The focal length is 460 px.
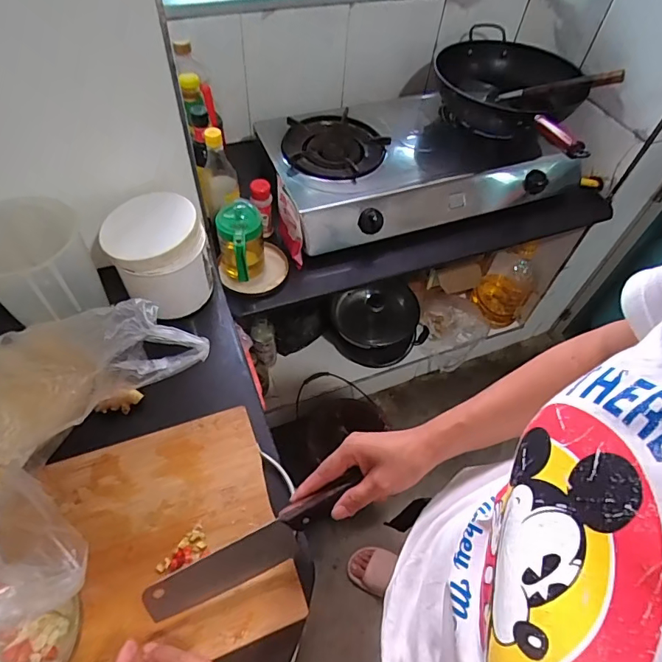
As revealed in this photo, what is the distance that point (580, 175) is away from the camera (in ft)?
4.031

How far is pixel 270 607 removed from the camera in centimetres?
45.7

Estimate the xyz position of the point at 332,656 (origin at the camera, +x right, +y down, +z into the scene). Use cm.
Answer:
(0.3, 78.9, 111.5)

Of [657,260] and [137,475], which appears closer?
[137,475]

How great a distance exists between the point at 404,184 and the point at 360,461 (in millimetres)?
727

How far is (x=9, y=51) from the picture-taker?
478 mm

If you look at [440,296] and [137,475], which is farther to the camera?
[440,296]

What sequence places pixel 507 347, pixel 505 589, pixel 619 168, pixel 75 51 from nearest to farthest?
pixel 505 589, pixel 75 51, pixel 619 168, pixel 507 347

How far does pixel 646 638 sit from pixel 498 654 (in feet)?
0.224

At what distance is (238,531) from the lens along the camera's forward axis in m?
0.491

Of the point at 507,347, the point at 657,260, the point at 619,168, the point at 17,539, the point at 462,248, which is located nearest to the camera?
the point at 17,539

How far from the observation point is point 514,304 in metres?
1.500

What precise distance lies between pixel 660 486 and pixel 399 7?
146.0 centimetres

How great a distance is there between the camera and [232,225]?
2.787 feet

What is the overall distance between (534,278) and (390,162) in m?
0.661

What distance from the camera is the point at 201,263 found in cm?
64.7

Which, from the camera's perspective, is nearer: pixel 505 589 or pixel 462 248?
pixel 505 589

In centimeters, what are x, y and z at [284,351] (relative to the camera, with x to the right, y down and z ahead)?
(-15.3, 6.6, 150.5)

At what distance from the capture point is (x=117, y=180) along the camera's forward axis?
0.604m

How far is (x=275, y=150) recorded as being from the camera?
108.8cm

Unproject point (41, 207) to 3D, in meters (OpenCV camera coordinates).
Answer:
(-0.377, -0.161, 0.600)

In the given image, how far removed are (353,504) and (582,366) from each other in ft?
0.820

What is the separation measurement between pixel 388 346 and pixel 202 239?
2.884ft
